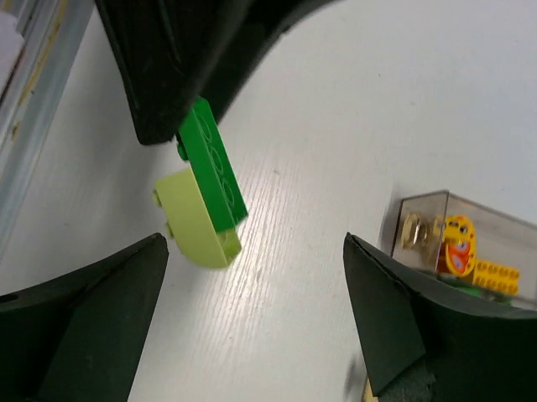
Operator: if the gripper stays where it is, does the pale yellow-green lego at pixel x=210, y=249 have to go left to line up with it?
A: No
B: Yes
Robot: A: No
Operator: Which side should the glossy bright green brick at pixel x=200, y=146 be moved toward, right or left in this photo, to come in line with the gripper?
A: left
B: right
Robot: B: right
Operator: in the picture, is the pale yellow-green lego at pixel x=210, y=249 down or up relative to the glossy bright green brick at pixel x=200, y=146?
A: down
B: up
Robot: A: down
